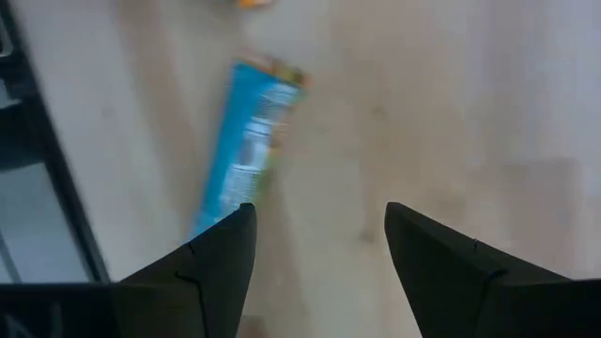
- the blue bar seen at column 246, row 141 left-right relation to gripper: left
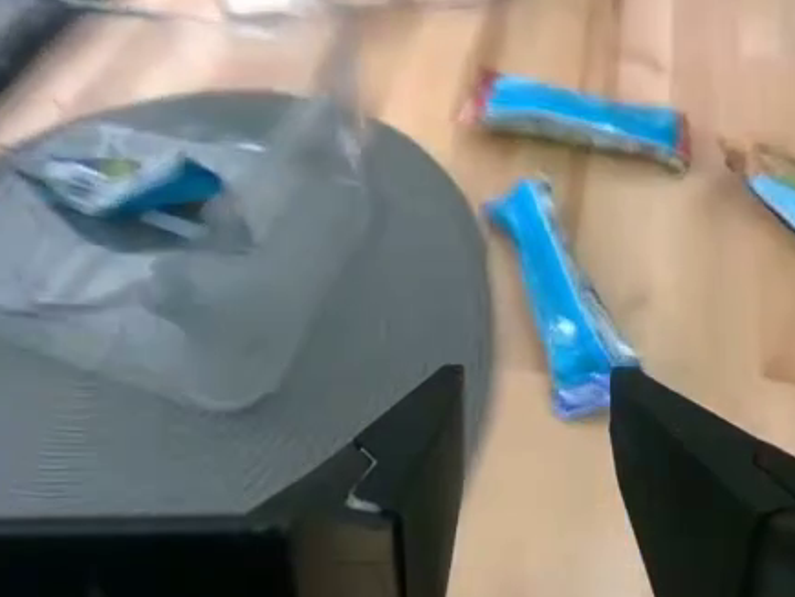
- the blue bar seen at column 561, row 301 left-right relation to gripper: right
